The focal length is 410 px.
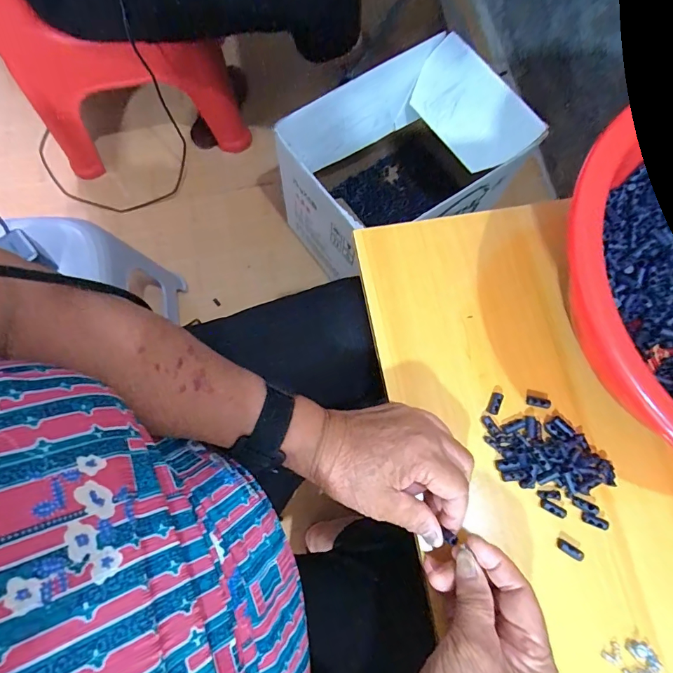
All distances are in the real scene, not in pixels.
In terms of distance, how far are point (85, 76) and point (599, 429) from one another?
946 mm

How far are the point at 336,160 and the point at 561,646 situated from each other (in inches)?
31.33

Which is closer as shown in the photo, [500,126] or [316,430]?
[316,430]

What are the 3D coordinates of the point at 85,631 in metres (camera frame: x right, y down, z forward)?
(-0.089, 0.104, 0.146)

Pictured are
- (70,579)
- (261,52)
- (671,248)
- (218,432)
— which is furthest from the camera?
(261,52)

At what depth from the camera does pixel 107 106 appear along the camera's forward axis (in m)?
1.021

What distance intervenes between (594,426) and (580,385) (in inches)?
1.39

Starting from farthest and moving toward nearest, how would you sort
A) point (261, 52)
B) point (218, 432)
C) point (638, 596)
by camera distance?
point (261, 52) → point (638, 596) → point (218, 432)

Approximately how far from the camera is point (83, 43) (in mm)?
681

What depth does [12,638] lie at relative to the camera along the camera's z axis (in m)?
0.131

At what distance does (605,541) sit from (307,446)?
0.248m

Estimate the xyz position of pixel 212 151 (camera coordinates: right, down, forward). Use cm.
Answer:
(-30.3, -45.3, 101.5)

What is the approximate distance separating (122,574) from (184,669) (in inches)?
1.82

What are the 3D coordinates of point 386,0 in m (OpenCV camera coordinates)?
(0.102, -0.684, 0.843)

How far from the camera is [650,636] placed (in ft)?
1.016

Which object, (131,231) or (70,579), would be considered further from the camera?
(131,231)

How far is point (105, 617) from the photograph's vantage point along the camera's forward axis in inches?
5.99

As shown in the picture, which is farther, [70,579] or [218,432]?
[218,432]

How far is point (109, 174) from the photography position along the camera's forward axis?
964 mm

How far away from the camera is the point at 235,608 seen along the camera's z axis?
222 millimetres

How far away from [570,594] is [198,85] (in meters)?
1.039

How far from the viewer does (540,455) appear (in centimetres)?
33.2
